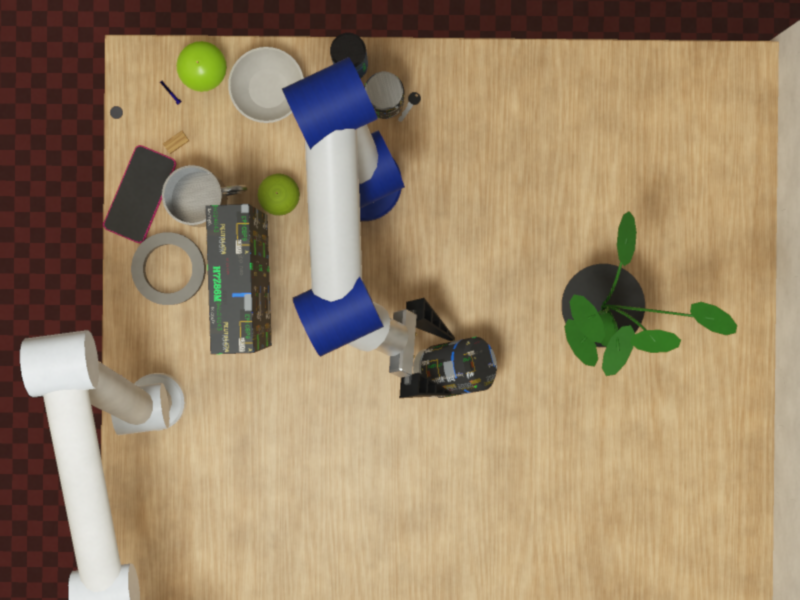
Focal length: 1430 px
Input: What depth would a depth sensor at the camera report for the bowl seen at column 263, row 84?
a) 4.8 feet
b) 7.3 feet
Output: b) 7.3 feet
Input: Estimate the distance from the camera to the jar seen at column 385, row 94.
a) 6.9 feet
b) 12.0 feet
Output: a) 6.9 feet
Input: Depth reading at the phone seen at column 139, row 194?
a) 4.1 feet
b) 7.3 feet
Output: b) 7.3 feet
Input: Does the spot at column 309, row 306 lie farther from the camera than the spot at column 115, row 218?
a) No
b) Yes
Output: a) No
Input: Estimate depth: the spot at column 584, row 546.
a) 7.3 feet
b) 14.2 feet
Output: a) 7.3 feet
